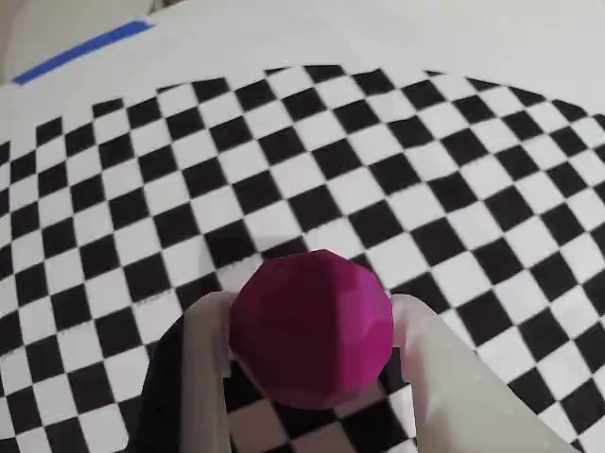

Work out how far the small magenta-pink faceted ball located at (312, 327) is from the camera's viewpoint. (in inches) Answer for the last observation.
approximately 4.1 in
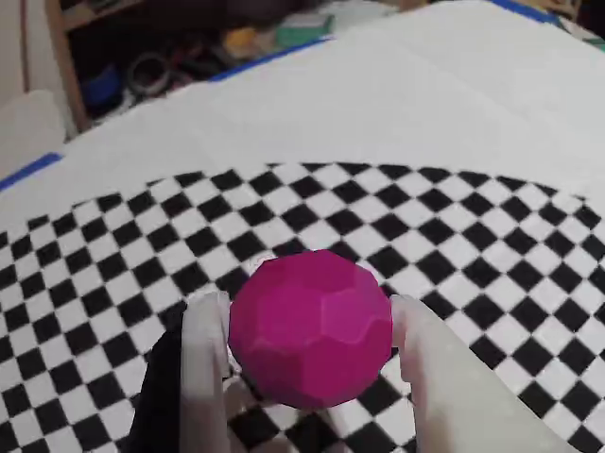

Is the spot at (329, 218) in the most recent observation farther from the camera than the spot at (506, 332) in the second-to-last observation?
yes
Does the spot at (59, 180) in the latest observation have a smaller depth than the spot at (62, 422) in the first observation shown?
no
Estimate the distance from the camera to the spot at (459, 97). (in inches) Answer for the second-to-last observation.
approximately 10.5 in
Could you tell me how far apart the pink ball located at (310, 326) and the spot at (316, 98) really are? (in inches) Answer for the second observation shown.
approximately 13.6 in
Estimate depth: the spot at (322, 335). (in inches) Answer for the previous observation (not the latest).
approximately 4.1 in
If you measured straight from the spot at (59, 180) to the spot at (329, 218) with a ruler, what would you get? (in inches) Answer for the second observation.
approximately 8.7 in
